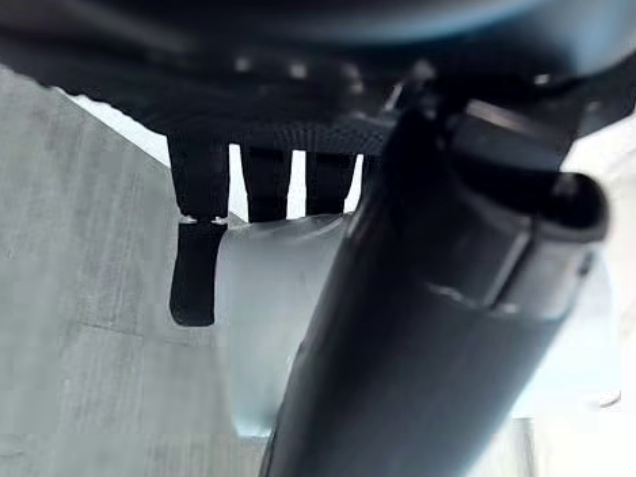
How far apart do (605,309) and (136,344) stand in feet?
2.46

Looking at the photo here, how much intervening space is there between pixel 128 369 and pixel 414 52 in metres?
0.76

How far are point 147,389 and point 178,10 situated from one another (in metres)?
0.79

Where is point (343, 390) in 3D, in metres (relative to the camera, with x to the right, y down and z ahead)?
(0.004, 0.023, 0.061)

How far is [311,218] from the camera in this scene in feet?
0.37

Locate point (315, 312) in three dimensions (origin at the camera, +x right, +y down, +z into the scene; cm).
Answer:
(0.0, 1.3, 7.0)

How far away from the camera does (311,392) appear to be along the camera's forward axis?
0.07 m

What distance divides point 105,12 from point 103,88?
0.46 inches

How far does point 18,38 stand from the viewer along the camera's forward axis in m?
0.05

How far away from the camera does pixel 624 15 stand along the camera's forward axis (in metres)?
0.06

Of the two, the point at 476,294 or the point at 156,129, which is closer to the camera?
the point at 476,294

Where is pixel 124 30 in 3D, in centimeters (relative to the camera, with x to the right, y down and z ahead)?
(-2.2, -2.3, 4.9)

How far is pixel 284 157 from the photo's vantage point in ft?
0.42

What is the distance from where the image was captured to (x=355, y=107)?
0.06 meters

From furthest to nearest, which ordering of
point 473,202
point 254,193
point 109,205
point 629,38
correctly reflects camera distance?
point 109,205 > point 254,193 > point 629,38 > point 473,202

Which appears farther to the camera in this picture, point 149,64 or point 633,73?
point 633,73

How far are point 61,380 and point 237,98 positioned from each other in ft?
2.22

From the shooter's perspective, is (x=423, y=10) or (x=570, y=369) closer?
(x=423, y=10)

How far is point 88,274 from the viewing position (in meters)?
0.65

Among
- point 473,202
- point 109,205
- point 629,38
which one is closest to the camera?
point 473,202

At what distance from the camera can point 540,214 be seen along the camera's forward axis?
49 millimetres

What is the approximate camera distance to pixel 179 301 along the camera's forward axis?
126 mm
